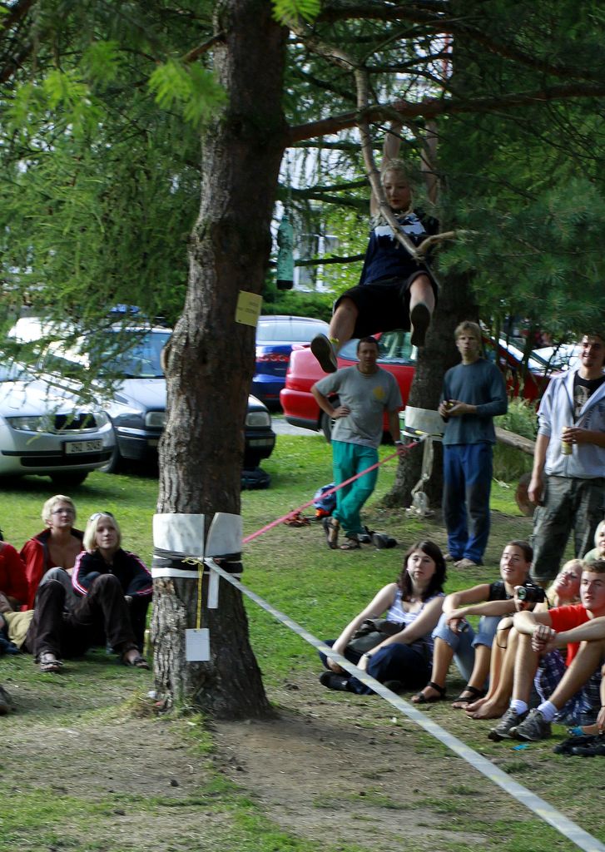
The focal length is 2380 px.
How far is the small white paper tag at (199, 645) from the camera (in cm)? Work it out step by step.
Edges: (197, 628), (197, 662)
Physical span ≈ 16.4 cm
Apparent span = 662 - 628 = 34 px
Distance = focal length · physical span / apparent span = 2380 · 16.4 / 34 = 1148.0 cm
